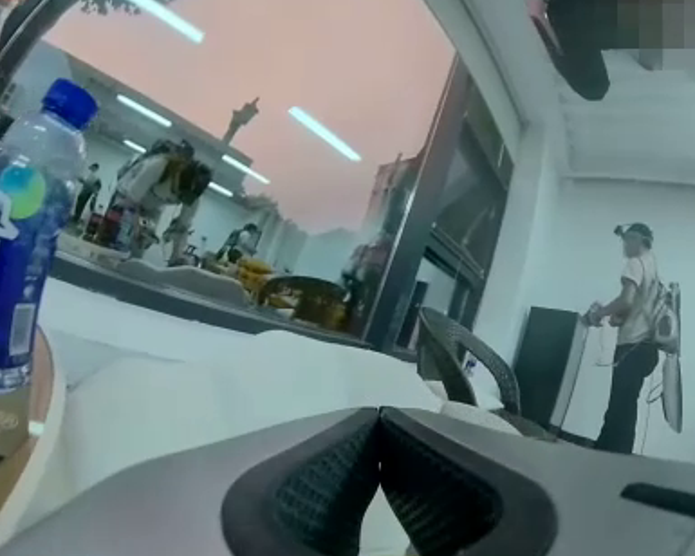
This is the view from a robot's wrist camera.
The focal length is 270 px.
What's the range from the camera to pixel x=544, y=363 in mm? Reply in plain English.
Its depth is about 1799 mm.
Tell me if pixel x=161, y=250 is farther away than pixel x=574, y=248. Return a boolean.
False
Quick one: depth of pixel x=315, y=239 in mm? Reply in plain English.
Its depth is about 1163 mm.
